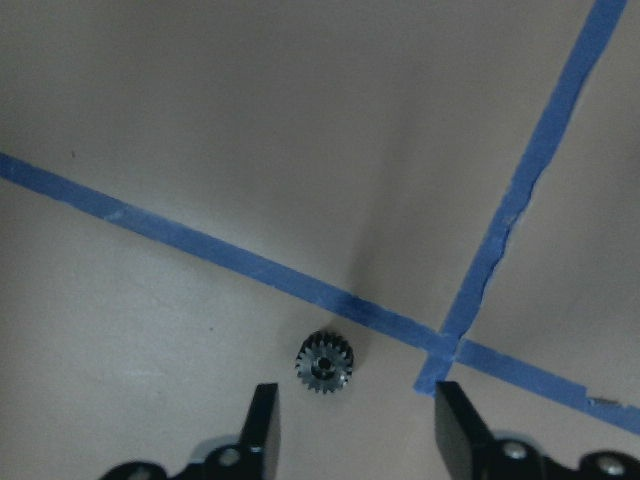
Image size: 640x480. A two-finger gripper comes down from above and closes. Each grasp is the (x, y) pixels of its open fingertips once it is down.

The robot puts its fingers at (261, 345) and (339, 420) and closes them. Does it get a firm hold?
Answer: No

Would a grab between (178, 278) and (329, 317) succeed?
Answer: No

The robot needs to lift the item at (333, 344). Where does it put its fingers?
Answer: [[269, 323], [381, 395]]

